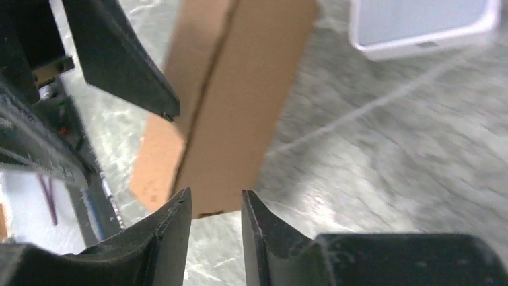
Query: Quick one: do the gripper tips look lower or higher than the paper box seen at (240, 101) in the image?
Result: lower
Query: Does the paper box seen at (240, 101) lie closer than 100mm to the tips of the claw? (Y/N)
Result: Y
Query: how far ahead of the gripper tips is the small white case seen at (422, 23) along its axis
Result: 80mm
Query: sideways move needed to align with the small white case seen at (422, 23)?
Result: 113mm right
